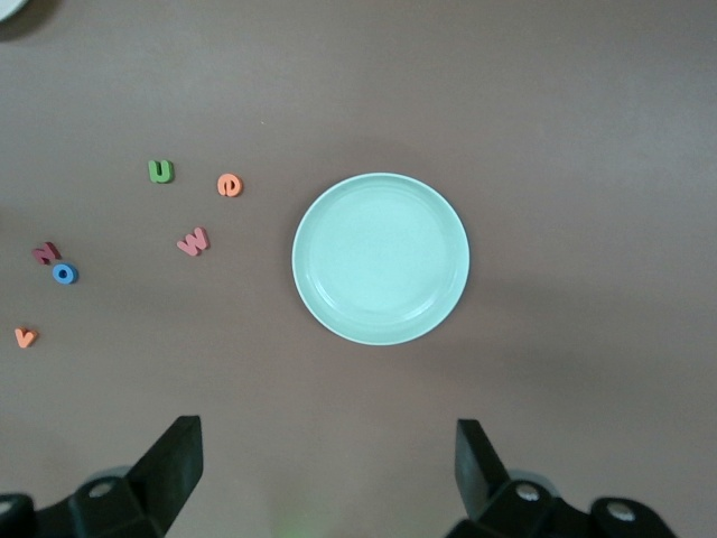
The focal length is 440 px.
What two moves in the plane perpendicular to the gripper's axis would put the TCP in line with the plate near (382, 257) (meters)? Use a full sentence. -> The sideways and vertical offset from the gripper's axis to the plate near (382, 257) is 0.039 meters right and 0.035 meters up.
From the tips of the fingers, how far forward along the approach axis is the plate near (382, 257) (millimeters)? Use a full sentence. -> In the gripper's forward direction, the gap from the tips to the plate near (382, 257) measures 350 millimeters.
